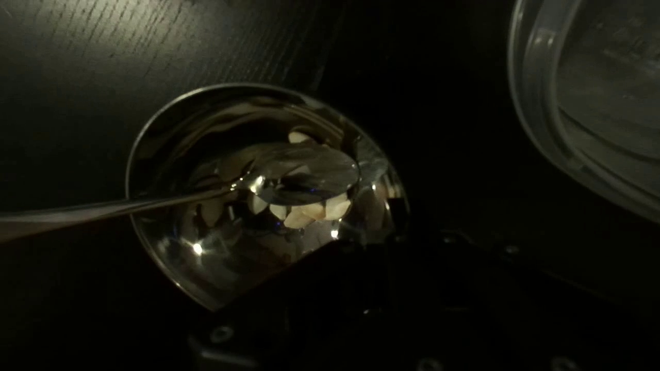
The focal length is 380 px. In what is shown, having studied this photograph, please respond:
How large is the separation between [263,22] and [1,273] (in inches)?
13.06

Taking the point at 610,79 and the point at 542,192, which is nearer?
the point at 610,79

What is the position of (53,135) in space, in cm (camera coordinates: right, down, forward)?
(-19.4, -3.6, 26.3)

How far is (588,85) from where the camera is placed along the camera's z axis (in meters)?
0.205

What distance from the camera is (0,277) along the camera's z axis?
0.340 meters

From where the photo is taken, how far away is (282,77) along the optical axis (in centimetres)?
22.4

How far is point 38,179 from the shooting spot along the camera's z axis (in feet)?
0.924

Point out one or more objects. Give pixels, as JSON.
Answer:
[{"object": "metal spoon", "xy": [309, 175]}]

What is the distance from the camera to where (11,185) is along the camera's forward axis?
0.287 meters

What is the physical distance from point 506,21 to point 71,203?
31.8cm

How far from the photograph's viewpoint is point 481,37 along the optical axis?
20.1 cm

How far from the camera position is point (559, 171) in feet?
0.743

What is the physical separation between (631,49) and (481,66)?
0.240 feet

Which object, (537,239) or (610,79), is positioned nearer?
(610,79)

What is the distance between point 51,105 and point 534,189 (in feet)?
1.043

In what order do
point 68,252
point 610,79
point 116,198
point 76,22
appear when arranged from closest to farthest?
point 610,79 → point 76,22 → point 116,198 → point 68,252

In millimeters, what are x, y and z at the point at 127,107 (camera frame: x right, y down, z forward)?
(-134, -52, 247)

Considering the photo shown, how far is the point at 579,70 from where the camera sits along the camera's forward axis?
20.2 centimetres
